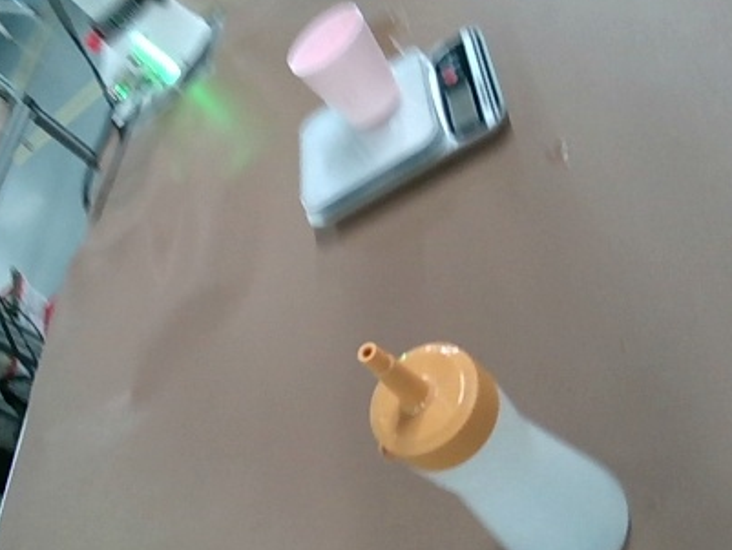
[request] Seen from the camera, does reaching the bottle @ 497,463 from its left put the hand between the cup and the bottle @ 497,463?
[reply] Yes
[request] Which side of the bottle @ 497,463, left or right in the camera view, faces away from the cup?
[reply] Right
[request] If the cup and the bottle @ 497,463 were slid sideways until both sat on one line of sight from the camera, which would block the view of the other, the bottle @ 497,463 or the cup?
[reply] The bottle
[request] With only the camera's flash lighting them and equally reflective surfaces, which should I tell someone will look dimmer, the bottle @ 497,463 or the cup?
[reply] The cup
